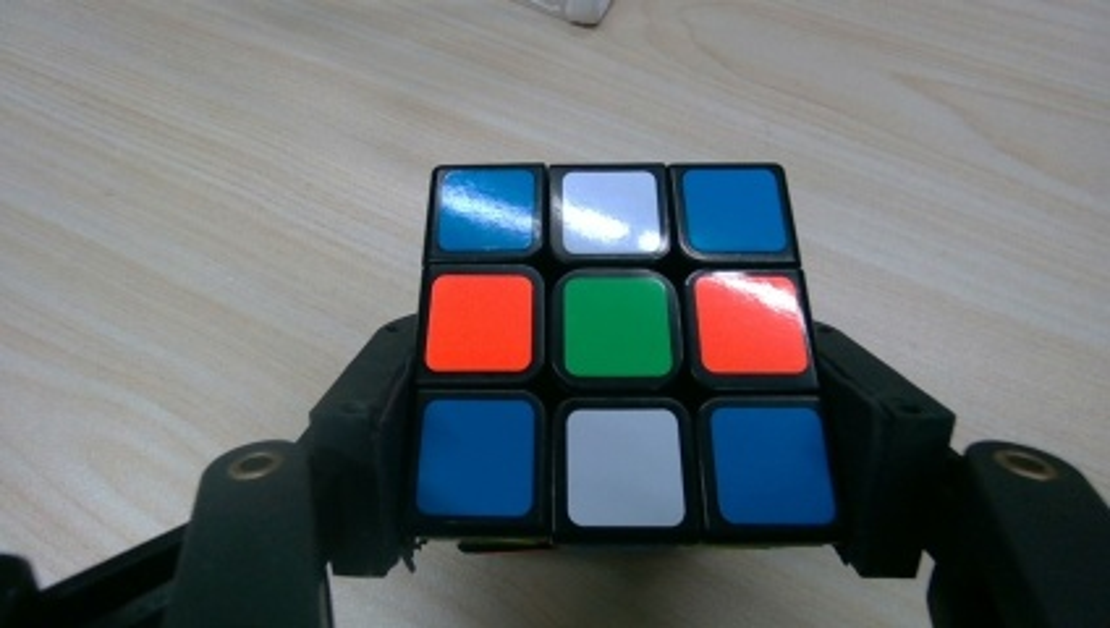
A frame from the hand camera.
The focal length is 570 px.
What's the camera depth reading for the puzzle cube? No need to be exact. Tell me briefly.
84 mm, roughly.

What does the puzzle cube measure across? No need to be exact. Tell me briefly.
About 58 mm.

